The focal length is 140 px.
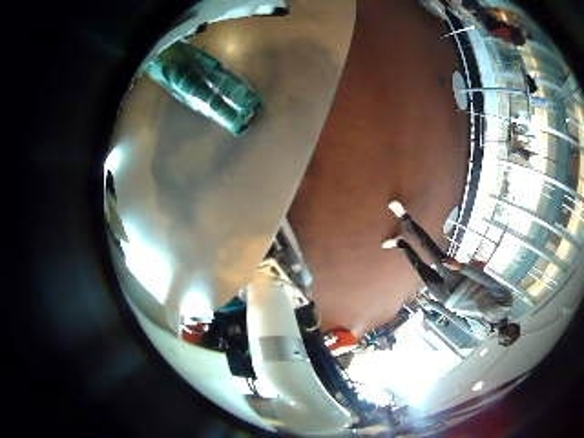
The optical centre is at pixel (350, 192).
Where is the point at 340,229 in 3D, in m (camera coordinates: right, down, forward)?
(-0.089, 0.312, 1.157)

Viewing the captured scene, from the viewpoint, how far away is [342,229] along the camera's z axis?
116.8 cm

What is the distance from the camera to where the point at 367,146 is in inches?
40.49

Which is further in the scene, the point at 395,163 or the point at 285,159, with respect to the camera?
the point at 395,163

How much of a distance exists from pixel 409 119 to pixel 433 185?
929mm

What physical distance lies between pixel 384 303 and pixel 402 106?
3219 mm

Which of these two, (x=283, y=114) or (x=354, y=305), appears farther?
(x=354, y=305)

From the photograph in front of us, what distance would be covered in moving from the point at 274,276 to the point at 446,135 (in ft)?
6.77

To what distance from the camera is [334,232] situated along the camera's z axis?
1146mm

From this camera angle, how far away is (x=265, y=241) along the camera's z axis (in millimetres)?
124

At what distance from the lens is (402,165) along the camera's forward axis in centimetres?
125.0

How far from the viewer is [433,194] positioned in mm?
1683

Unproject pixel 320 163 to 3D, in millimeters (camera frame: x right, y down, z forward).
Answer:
(-207, -201, 905)

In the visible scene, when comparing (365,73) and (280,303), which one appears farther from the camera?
(365,73)

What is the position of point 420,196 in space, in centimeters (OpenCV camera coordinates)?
(84.6, 3.9, 154.5)

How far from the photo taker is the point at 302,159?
0.386ft

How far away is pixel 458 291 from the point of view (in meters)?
0.73

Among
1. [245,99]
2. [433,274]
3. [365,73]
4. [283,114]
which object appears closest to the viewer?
[245,99]

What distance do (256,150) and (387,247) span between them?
1643 millimetres

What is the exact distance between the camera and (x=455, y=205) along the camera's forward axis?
2.23 m

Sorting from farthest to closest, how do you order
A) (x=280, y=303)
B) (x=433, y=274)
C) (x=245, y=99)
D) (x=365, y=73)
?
(x=433, y=274) → (x=365, y=73) → (x=280, y=303) → (x=245, y=99)

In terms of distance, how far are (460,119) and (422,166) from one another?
121.6cm

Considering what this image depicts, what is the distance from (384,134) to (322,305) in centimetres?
206.0
